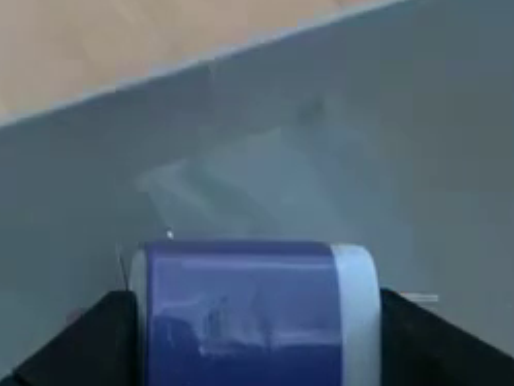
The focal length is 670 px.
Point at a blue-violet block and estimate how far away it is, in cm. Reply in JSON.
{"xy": [242, 335], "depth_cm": 9.1}
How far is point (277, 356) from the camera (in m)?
0.091
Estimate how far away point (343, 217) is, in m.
0.193
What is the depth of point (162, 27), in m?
0.193
